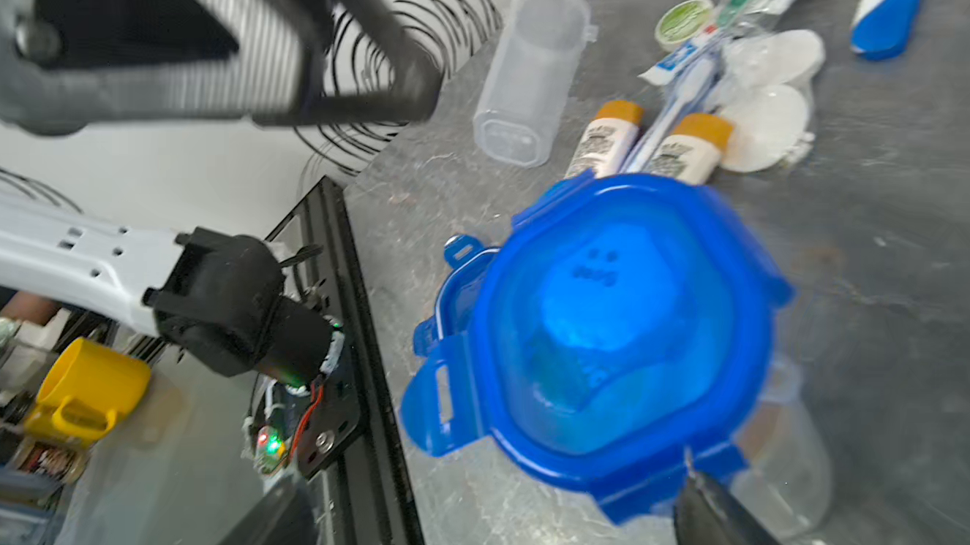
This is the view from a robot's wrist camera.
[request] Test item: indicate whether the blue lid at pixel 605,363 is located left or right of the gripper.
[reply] right
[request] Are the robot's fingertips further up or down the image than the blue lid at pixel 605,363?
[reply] down
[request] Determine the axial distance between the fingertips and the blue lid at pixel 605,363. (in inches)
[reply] about 1.3 in
